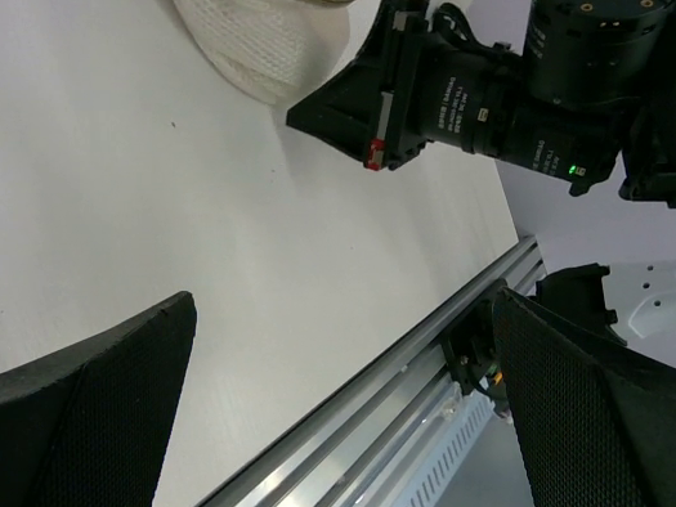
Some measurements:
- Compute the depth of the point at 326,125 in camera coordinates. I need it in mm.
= 344
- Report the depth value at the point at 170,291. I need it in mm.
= 283
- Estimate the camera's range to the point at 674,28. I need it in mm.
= 202
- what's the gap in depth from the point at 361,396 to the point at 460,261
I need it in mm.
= 192
